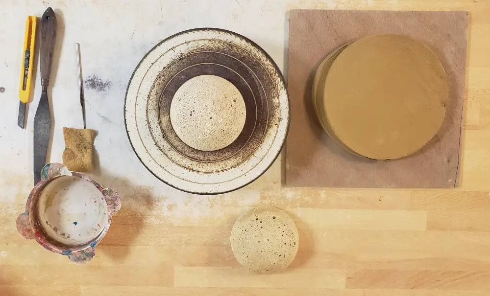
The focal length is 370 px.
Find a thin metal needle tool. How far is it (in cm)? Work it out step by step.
Position in the image: (80, 83)
Endpoints: (77, 43), (84, 128)
Apparent size = √((84 - 77)² + (128 - 43)²) = 85 px
Real size ≈ 13.0 cm
Distance = focal length × real size / apparent size = 370 × 13.0 / 85 = 56.6 cm
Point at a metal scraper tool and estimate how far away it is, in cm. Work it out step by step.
Position in the image: (44, 101)
Endpoints: (35, 183), (50, 7)
Apparent size = √((50 - 35)² + (183 - 7)²) = 177 px
Real size ≈ 26.8 cm
Distance = focal length × real size / apparent size = 370 × 26.8 / 177 = 56.0 cm
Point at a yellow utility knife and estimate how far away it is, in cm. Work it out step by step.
Position in the image: (27, 68)
Endpoints: (21, 127), (32, 15)
Apparent size = √((32 - 21)² + (127 - 15)²) = 113 px
Real size ≈ 16.9 cm
Distance = focal length × real size / apparent size = 370 × 16.9 / 113 = 55.3 cm
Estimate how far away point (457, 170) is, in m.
0.58
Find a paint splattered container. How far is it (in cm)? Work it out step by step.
Position in the image: (67, 213)
Endpoints: (25, 204), (110, 221)
Apparent size = √((110 - 25)² + (221 - 204)²) = 87 px
Real size ≈ 13.1 cm
Distance = focal length × real size / apparent size = 370 × 13.1 / 87 = 55.7 cm
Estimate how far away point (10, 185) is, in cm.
58.3
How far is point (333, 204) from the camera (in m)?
0.59
